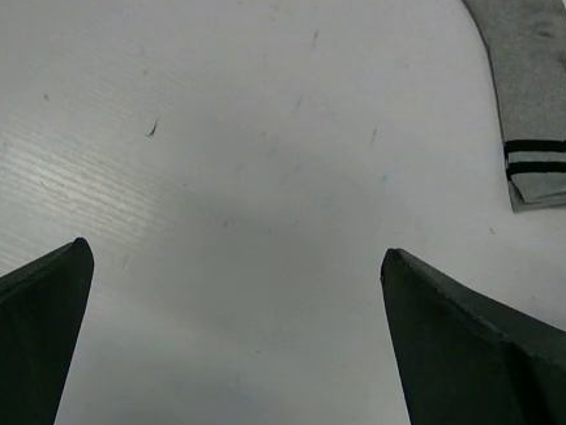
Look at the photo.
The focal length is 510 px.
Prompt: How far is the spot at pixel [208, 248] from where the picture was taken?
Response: The spot at pixel [208, 248] sits about 0.339 m away.

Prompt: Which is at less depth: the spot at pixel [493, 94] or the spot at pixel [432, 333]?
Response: Should be the spot at pixel [432, 333].

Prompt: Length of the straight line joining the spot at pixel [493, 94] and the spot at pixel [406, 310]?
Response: I'd say 0.363 m.

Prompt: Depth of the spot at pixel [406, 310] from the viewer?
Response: 0.130 m, roughly.

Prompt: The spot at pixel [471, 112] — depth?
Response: 0.427 m, roughly.

